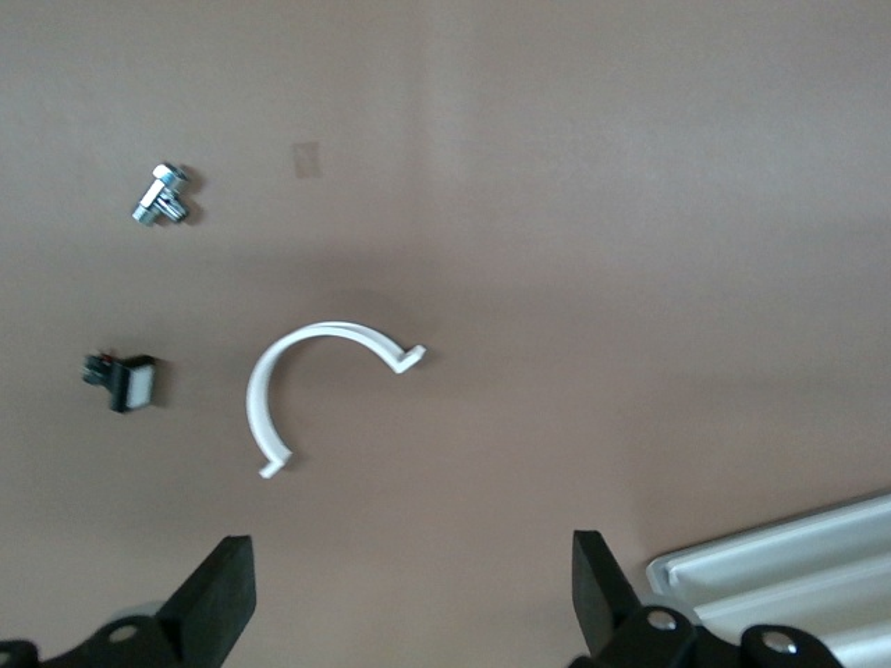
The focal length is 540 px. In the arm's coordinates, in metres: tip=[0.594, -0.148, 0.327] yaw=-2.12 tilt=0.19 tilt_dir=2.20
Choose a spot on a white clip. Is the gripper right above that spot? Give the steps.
White clip: at (279, 354)
Going straight down, the gripper lands at: (465, 311)
Error right in the image ≈ -0.172 m
Error up in the image ≈ -0.039 m
Image right, in the arm's axes = (cos(yaw), sin(yaw)) = (cos(-2.12), sin(-2.12)) = (-0.522, -0.853)
Image up, in the arm's axes = (-sin(yaw), cos(yaw)) = (0.853, -0.522)
Move = error right × image right + error up × image up = -0.172 × (-0.522, -0.853) + (-0.039) × (0.853, -0.522) = (0.057, 0.167) m
Target = tip + move = (0.594, -0.148) + (0.057, 0.167) = (0.651, 0.019) m
Length of the move = √(0.057² + 0.167²) = 0.176 m
Lined up (within 0.02 m)? 0.176 ≥ 0.02, so no
